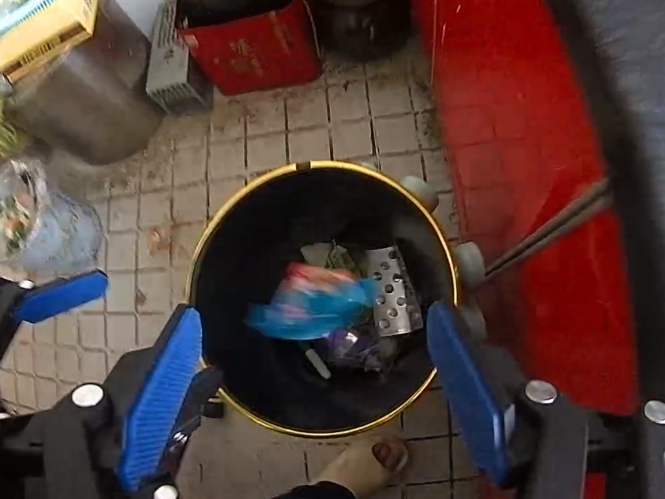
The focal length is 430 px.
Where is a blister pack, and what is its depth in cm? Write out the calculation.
Position in the image: (395, 295)
Edges: (384, 247), (400, 335)
Size in the image = √((400 − 384)² + (335 − 247)²) = 89 px
Actual size ≈ 12.0 cm
Distance from the camera = focal length × actual size ÷ size in the image = 430 × 12.0 ÷ 89 = 58.0 cm
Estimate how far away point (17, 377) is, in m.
0.962
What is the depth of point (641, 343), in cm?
9.1
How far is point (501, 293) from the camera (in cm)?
43.2
